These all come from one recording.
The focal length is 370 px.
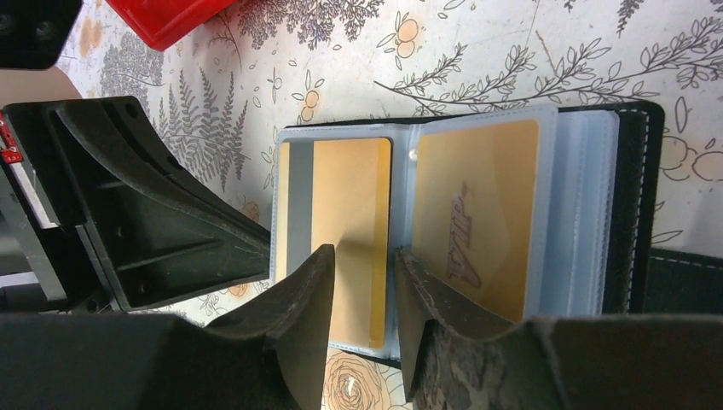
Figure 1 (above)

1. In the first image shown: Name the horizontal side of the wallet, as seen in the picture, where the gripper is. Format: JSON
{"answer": "left"}
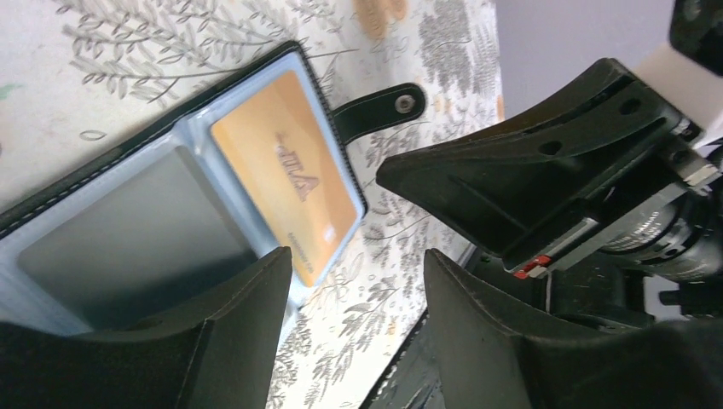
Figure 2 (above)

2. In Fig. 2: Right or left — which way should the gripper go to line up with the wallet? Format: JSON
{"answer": "left"}
